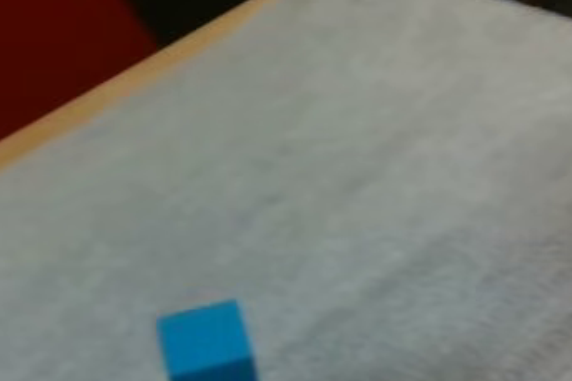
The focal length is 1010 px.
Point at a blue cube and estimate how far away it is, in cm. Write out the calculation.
Position in the image: (205, 343)
Edges: (170, 376), (252, 356)
Span in pixels = sqrt((252 - 170)^2 + (376 - 356)^2) = 84 px
Real span: about 3.7 cm
Depth = focal length * real span / span in pixels = 1010 * 3.7 / 84 = 44.5 cm
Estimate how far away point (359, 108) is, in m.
0.72
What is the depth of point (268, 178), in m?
0.68
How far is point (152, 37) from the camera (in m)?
1.18
